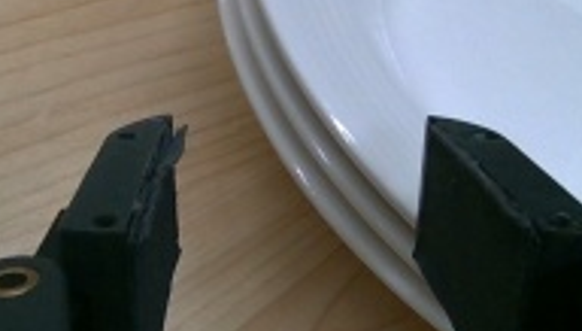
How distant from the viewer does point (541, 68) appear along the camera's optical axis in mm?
211

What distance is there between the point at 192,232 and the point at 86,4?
0.254ft

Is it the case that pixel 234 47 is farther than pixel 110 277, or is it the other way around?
pixel 234 47

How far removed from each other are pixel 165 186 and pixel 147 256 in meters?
0.012

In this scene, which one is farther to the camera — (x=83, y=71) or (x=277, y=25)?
(x=83, y=71)

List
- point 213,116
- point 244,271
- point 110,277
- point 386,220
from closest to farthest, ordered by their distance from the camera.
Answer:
point 110,277
point 386,220
point 244,271
point 213,116

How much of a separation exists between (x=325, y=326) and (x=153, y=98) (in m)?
0.074

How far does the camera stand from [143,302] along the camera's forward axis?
7.9 cm

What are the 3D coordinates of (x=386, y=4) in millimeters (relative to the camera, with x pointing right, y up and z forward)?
(28, 47, 194)

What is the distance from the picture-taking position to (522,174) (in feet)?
0.275

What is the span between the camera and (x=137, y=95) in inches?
6.88

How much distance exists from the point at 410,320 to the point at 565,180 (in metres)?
0.064

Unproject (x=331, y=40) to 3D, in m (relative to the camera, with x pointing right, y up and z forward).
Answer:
(0.008, 0.027, 0.140)

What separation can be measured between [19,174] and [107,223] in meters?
0.088

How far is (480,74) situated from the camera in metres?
0.202

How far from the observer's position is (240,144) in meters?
0.177

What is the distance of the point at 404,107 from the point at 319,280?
0.049 meters

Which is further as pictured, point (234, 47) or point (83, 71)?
point (83, 71)

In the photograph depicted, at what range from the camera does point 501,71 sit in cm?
20.6

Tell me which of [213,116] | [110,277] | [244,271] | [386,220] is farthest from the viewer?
[213,116]

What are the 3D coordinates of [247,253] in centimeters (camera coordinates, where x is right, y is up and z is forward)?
(-1.1, -2.1, 16.1)

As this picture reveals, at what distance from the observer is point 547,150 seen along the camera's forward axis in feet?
0.642

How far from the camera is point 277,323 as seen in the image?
15.4 centimetres
